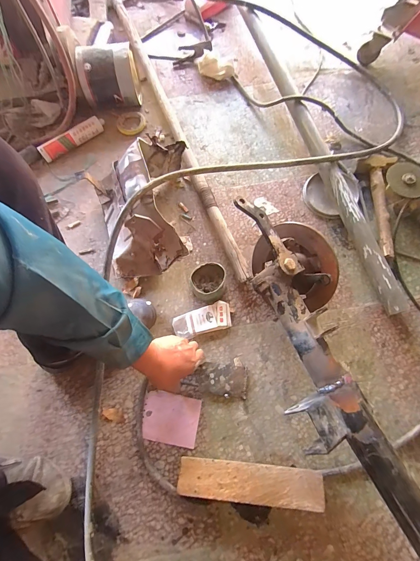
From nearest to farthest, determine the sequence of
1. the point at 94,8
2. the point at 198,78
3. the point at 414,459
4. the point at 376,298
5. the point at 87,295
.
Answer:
the point at 87,295 → the point at 414,459 → the point at 376,298 → the point at 198,78 → the point at 94,8

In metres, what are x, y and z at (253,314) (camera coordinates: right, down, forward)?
(0.107, 0.082, 0.683)

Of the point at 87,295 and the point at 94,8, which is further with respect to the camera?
the point at 94,8

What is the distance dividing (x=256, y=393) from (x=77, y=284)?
472 mm

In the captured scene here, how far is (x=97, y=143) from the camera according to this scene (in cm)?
88.8

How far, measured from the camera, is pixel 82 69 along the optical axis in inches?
32.11

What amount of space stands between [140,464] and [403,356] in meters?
0.631

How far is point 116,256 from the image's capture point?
2.319 ft

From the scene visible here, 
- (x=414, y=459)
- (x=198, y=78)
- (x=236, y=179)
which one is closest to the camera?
(x=414, y=459)

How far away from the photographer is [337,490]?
0.552 meters

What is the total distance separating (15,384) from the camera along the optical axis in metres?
0.646

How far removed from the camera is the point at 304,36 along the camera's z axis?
3.220 ft

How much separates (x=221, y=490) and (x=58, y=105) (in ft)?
3.648

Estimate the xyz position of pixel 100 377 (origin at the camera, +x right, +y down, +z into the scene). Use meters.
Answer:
(-0.231, 0.206, 0.587)

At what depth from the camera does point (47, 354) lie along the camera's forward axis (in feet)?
1.785

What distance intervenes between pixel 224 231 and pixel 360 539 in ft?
2.264

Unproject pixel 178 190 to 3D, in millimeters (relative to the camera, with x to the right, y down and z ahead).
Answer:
(-92, -265, 818)

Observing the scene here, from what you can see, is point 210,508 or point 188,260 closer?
point 210,508

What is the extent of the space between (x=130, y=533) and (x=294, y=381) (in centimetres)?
44.3

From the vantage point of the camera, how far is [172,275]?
722mm

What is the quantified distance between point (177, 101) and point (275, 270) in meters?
0.760

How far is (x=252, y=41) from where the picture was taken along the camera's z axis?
3.397ft

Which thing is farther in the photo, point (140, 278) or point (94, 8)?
point (94, 8)
